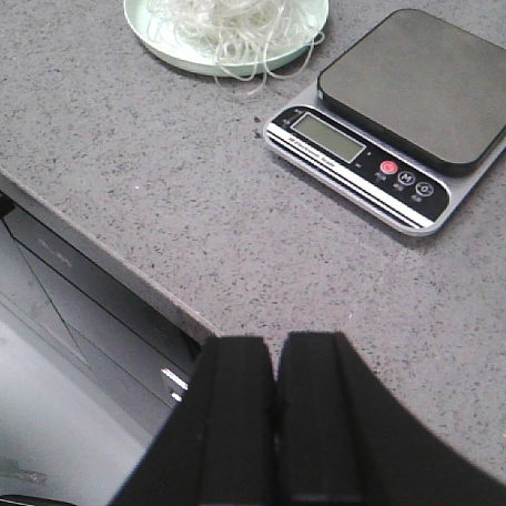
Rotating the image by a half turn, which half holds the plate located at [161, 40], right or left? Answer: right
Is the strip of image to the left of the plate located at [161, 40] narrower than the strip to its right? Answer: yes
